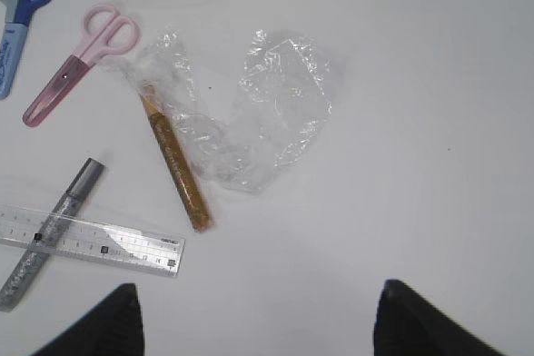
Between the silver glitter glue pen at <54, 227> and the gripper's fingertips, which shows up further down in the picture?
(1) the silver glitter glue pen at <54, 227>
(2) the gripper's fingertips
(2) the gripper's fingertips
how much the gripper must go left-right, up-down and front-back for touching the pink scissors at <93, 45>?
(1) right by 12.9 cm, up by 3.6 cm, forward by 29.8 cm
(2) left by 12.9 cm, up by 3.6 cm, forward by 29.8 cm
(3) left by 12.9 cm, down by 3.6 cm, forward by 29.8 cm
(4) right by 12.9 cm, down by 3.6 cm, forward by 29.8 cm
(2) left by 12.9 cm, up by 3.6 cm, forward by 29.8 cm
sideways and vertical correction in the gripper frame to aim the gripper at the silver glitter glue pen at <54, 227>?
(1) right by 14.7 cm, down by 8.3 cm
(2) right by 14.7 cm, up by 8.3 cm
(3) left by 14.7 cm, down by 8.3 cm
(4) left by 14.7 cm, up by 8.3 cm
(3) left by 14.7 cm, down by 8.3 cm
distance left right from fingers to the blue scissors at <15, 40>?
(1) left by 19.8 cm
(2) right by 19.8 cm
(1) left by 19.8 cm
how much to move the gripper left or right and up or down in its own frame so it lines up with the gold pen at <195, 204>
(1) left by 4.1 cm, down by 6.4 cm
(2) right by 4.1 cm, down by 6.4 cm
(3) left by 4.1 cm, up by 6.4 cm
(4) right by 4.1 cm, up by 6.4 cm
(1) left by 4.1 cm, down by 6.4 cm
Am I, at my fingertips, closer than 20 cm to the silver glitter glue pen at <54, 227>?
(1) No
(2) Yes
(1) No
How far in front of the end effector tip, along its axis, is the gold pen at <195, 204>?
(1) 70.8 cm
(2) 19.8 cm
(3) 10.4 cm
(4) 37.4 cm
(2) 19.8 cm
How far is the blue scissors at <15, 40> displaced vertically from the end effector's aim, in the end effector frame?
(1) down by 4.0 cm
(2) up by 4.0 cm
(2) up by 4.0 cm
